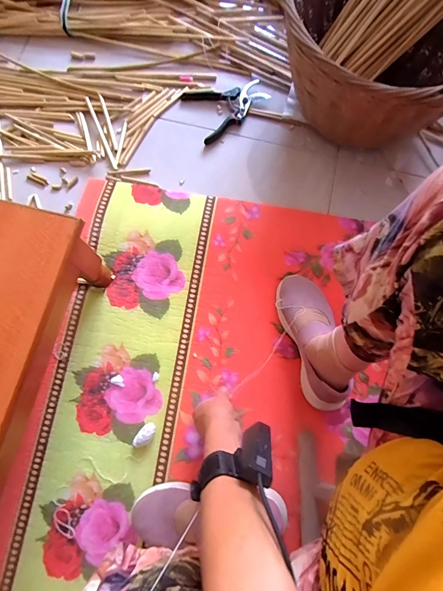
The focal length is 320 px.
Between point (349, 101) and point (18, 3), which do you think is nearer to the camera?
point (349, 101)

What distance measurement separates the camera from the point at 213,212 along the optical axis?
669 mm

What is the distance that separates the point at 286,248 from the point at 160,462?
1.550 feet

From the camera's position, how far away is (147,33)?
0.748m

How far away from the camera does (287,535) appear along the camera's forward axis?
1.805 ft

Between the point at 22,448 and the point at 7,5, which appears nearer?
the point at 22,448

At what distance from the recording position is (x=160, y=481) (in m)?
0.563

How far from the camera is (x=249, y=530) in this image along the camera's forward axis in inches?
10.93

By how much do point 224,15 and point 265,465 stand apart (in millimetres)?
941

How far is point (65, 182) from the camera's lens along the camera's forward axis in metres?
0.683

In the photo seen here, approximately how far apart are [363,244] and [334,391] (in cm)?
27.2

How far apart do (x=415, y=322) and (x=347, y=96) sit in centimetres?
43.9

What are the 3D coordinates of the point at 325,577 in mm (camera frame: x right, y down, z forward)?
(90, 245, 278)

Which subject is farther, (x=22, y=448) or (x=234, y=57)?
(x=234, y=57)

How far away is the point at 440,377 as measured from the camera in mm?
280

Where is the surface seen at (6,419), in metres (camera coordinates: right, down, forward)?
(-0.258, 0.148, 0.383)

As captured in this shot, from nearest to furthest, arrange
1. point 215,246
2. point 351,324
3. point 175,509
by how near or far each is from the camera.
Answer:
point 351,324 < point 175,509 < point 215,246

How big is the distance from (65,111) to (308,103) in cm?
52.5

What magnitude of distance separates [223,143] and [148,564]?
2.441ft

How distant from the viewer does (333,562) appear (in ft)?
0.904

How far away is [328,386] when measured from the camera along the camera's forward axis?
1.752 feet

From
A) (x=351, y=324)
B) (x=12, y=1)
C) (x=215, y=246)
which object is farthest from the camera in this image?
(x=12, y=1)

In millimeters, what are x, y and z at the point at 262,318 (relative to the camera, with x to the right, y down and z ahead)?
(81, 46, 635)
